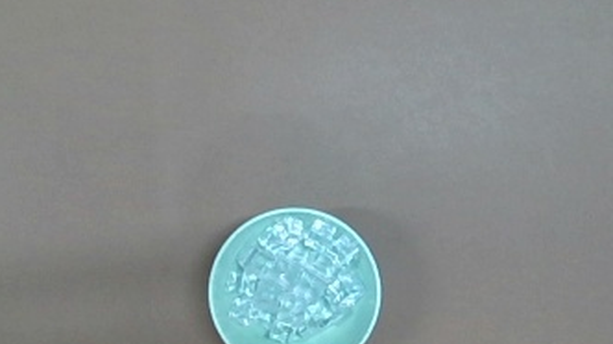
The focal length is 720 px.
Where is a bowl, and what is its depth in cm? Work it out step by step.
Location: (296, 293)
Edges: (209, 293), (381, 293)
Size in pixels = 381 - 209 = 172 px
Real size ≈ 13.6 cm
Depth = focal length · real size / size in pixels = 720 · 13.6 / 172 = 56.9 cm
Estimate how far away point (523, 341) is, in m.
0.61
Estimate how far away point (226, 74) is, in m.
0.58
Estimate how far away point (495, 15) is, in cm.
57.6
